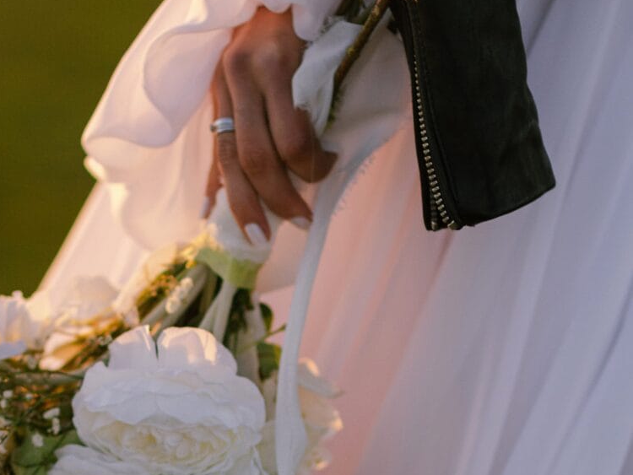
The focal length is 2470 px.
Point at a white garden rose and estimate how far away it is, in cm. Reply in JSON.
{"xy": [175, 411], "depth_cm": 138.7}
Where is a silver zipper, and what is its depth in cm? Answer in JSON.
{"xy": [414, 63], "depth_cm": 140.8}
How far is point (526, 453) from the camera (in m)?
1.516
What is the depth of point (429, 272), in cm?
157.1
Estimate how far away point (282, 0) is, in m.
1.489
